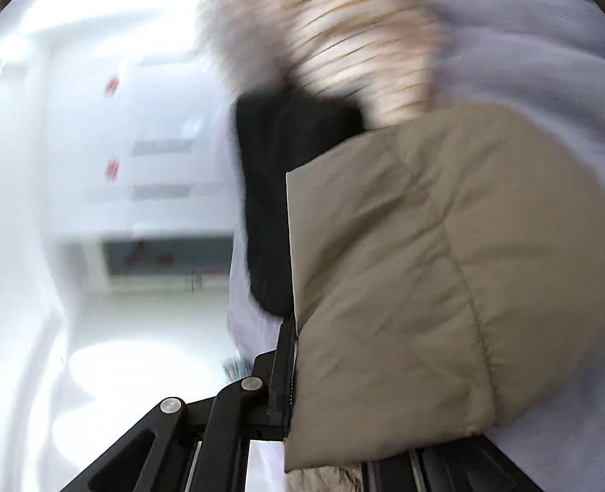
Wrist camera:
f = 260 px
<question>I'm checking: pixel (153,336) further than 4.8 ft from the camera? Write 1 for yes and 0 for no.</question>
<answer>1</answer>
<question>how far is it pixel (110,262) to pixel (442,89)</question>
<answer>~8.8 ft</answer>
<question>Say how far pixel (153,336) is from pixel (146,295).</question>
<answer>~1.7 ft</answer>
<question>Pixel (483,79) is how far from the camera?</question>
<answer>~0.4 ft</answer>
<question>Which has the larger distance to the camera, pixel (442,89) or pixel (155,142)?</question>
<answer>pixel (155,142)</answer>
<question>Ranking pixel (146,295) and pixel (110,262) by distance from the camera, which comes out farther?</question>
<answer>pixel (146,295)</answer>
